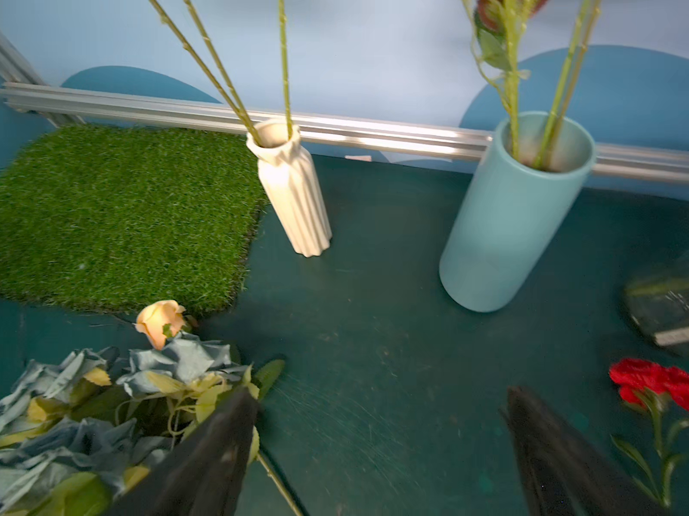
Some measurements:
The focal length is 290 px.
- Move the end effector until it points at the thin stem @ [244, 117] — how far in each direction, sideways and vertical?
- Roughly 123 millimetres to the left and 66 millimetres up.
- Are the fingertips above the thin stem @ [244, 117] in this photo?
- No.
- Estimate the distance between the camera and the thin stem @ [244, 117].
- The camera is 267 millimetres from the thin stem @ [244, 117].
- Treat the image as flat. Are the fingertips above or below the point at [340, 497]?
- The fingertips appear above the point at [340, 497] in the image.
